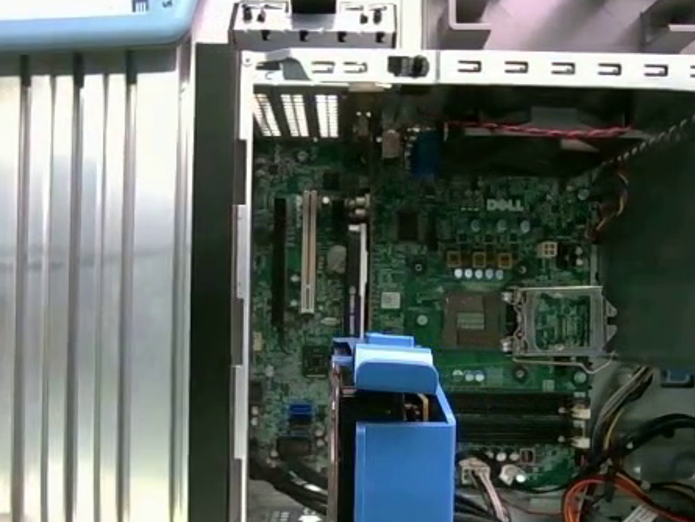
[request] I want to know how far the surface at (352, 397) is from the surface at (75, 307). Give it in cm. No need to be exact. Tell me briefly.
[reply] Best guess: 39 centimetres.
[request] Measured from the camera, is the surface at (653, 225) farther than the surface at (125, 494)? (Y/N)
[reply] N
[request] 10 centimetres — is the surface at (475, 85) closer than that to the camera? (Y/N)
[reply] N
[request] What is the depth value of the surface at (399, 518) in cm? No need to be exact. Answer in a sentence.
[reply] The surface at (399, 518) sits about 12 centimetres away.
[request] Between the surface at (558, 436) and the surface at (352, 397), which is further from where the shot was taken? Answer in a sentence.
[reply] It's the surface at (558, 436).
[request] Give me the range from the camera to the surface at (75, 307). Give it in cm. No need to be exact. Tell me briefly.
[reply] Close to 46 centimetres.
